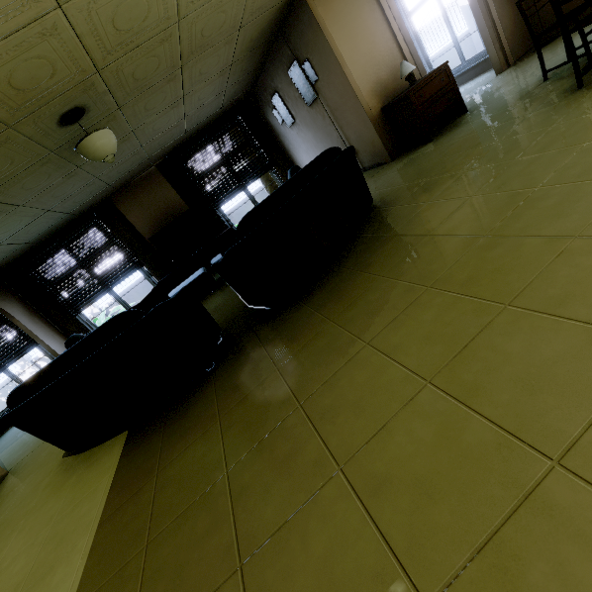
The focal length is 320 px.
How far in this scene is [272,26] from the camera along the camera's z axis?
5.04m

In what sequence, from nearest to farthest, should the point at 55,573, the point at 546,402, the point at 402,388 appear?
the point at 546,402 < the point at 402,388 < the point at 55,573

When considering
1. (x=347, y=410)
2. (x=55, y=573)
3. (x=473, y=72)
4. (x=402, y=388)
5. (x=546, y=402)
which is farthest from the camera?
(x=473, y=72)

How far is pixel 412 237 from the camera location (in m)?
2.52

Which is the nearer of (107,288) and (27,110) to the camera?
(27,110)

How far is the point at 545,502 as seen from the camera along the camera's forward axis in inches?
31.7

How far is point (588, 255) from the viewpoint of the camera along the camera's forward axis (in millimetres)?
1316

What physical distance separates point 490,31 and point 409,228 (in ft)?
18.1

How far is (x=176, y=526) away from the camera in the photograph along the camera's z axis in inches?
62.3

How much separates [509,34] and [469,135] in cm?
374

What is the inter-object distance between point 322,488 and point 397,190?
3467 mm

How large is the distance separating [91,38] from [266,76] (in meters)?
4.87

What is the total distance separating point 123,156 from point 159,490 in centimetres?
589

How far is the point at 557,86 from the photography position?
3.24 metres

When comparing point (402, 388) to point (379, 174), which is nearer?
point (402, 388)

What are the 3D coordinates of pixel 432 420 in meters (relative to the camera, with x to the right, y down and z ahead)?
(0.51, 0.46, 1.18)

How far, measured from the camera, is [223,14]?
149 inches

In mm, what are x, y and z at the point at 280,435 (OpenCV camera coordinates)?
(-77, 709, 1635)

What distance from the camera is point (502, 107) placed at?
389cm

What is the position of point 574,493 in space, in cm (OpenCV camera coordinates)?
(70, 49, 79)

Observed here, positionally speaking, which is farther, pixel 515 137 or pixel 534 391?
pixel 515 137

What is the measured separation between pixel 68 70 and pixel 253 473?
3.75 metres

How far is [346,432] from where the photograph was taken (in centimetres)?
138
